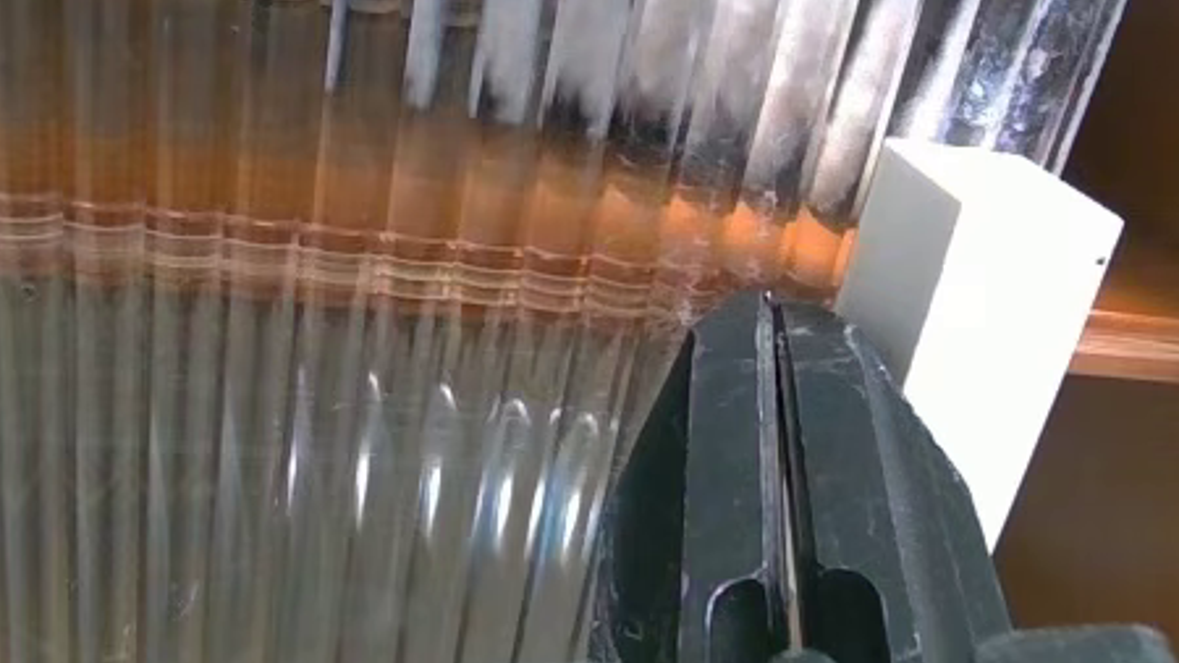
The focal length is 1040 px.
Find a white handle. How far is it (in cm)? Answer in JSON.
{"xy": [970, 302], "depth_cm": 10.0}
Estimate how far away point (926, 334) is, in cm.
10.4
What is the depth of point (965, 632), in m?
0.071
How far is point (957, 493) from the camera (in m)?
0.085
